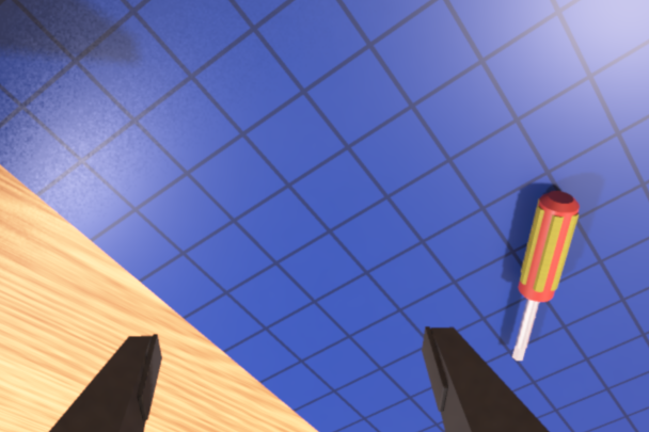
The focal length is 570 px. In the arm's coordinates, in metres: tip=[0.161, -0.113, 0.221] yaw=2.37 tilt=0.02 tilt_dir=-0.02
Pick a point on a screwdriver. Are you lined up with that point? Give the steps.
Screwdriver: pixel (544, 257)
Spot straight below the gripper: (291, 112)
Gap right in the picture ≈ 0.119 m
Gap up in the picture ≈ -0.068 m
Picture right, in the arm's axes = (cos(yaw), sin(yaw)) = (cos(2.37), sin(2.37)) = (-0.717, 0.697)
Picture up, in the arm's axes = (-sin(yaw), cos(yaw)) = (-0.697, -0.717)
Move = gap right × picture right + gap up × picture up = 0.119 × (-0.717, 0.697) + (-0.068) × (-0.697, -0.717) = (-0.038, 0.132) m
Goal = tip + move = (0.161, -0.113) + (-0.038, 0.132) = (0.123, 0.019) m
Length of the move = √((-0.038)² + 0.132²) = 0.137 m
Lined up (within 0.02 m)? 0.137 ≥ 0.02, so no
